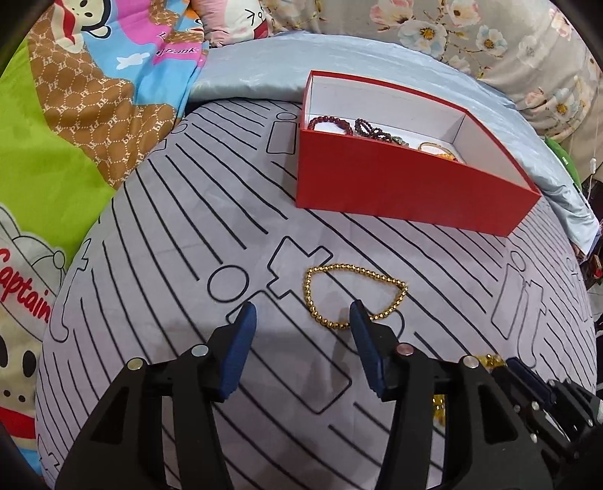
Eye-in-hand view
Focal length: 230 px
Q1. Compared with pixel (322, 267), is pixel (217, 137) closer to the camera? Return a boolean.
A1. False

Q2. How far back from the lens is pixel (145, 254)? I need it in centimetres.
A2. I'd say 13.9 cm.

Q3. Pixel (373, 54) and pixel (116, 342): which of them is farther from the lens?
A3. I think pixel (373, 54).

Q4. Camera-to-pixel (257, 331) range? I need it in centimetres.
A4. The depth is 12.0 cm.

